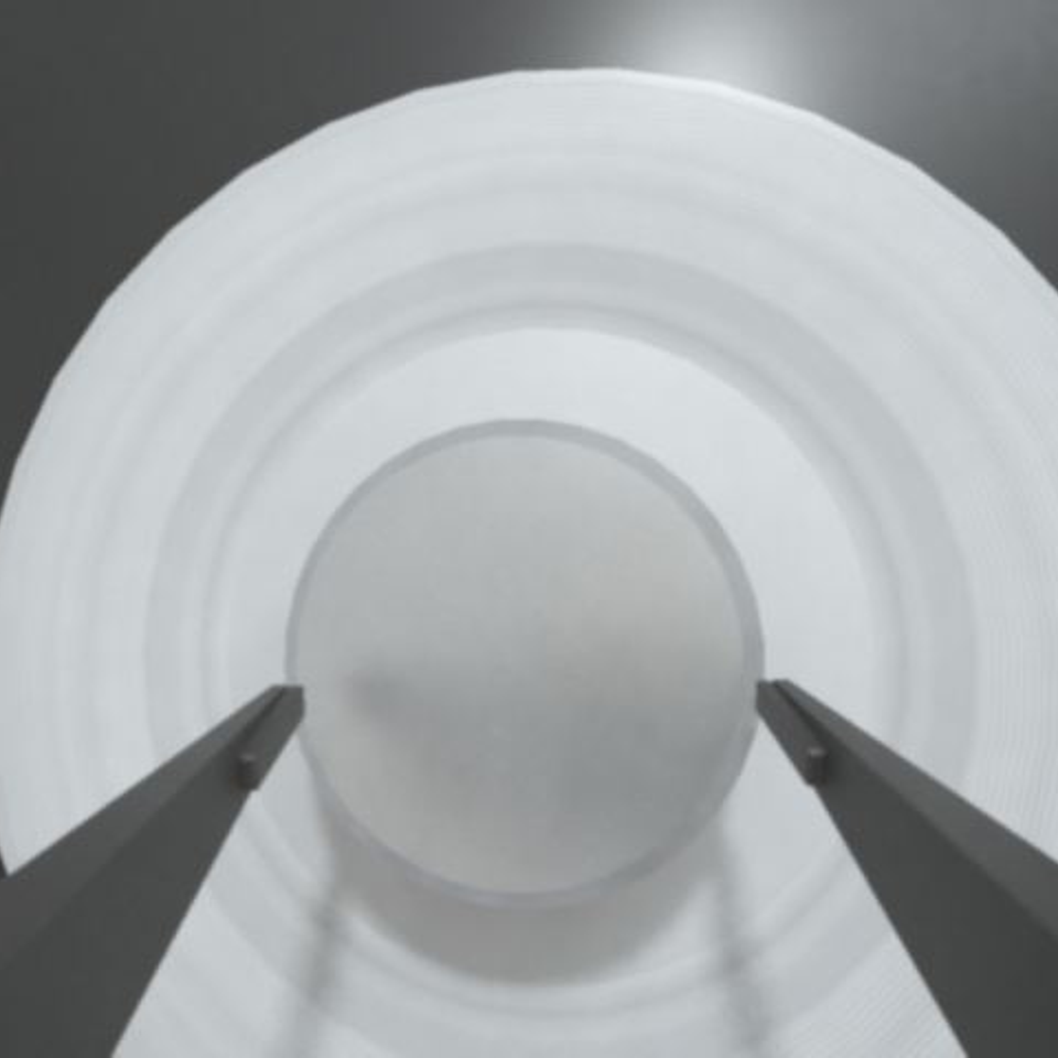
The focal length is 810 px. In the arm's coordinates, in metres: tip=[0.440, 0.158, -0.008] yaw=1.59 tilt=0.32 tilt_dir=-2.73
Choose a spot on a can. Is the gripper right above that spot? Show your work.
Can: at (525, 664)
Where the gripper would land: (537, 689)
Offset right in the picture ≈ -0.002 m
Offset up in the picture ≈ 0.005 m
Picture right, in the arm's axes = (cos(yaw), sin(yaw)) = (cos(1.59), sin(1.59)) = (-0.019, 1.000)
Picture up, in the arm's axes = (-sin(yaw), cos(yaw)) = (-1.000, -0.019)
Move = offset right × picture right + offset up × picture up = -0.002 × (-0.019, 1.000) + 0.005 × (-1.000, -0.019) = (-0.005, -0.002) m
Target = tip + move = (0.440, 0.158) + (-0.005, -0.002) = (0.435, 0.156) m
Distance to move = √((-0.005)² + (-0.002)²) = 0.005 m
Lined up (within 0.02 m)? 0.005 < 0.02, so yes
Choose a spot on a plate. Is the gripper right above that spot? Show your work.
Plate: at (693, 333)
Where the gripper would land: (537, 689)
Offset right in the picture ≈ 0.031 m
Offset up in the picture ≈ 0.071 m
Picture right, in the arm's axes = (cos(yaw), sin(yaw)) = (cos(1.59), sin(1.59)) = (-0.019, 1.000)
Picture up, in the arm's axes = (-sin(yaw), cos(yaw)) = (-1.000, -0.019)
Move = offset right × picture right + offset up × picture up = 0.031 × (-0.019, 1.000) + 0.071 × (-1.000, -0.019) = (-0.072, 0.030) m
Target = tip + move = (0.440, 0.158) + (-0.072, 0.030) = (0.368, 0.188) m
Distance to move = √((-0.072)² + 0.030²) = 0.078 m
Lined up (within 0.02 m)? 0.078 ≥ 0.02, so no
